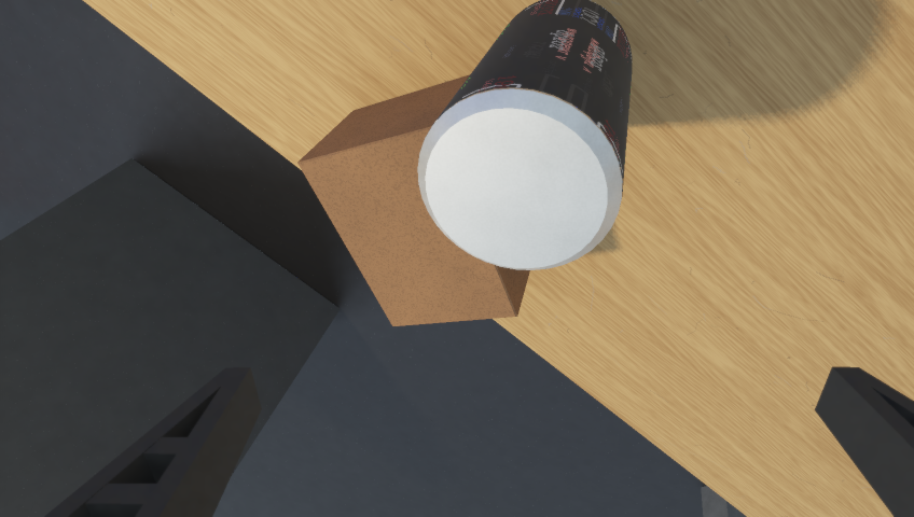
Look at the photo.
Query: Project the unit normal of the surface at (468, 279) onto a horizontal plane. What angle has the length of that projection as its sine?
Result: 0°
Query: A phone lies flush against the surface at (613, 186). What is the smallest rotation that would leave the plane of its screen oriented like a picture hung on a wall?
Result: 45°
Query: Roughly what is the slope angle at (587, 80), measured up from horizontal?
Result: 90°
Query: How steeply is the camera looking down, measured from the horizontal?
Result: 48°
